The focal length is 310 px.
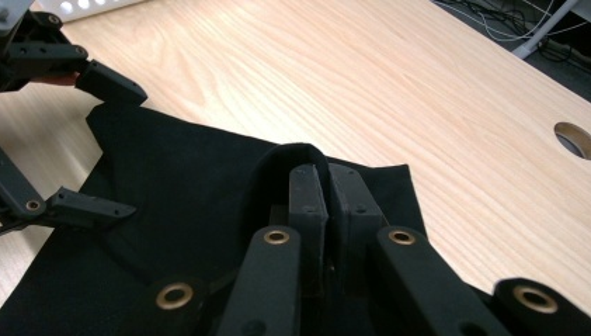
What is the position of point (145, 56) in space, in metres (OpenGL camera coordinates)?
(-0.131, 0.097, -0.265)

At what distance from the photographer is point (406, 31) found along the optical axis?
36.8 centimetres

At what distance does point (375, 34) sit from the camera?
0.35 meters

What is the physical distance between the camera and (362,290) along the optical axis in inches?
3.12

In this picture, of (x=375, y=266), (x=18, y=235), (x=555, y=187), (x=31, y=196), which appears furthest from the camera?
(x=555, y=187)

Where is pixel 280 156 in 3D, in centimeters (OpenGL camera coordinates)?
(-0.7, 0.5, -13.8)

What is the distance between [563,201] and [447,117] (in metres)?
0.12

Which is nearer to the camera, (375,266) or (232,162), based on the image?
(375,266)

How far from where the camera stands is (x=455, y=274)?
0.06 meters

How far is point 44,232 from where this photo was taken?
0.17m

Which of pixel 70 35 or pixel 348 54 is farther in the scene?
pixel 348 54

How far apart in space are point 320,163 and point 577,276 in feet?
0.78

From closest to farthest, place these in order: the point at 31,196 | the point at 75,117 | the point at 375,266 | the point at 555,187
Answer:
the point at 375,266 < the point at 31,196 < the point at 75,117 < the point at 555,187

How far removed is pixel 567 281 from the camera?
223mm

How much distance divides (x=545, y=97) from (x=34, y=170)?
48.9cm

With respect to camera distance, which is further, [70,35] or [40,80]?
[70,35]

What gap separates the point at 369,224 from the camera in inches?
3.04

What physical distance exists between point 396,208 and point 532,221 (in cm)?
12.1

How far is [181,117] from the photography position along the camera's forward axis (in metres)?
0.24

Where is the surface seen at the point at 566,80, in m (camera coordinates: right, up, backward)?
(1.417, 0.456, -1.593)

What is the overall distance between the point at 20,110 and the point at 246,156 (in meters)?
0.16

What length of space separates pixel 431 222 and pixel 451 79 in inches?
7.33

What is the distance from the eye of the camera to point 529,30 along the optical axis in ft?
5.78
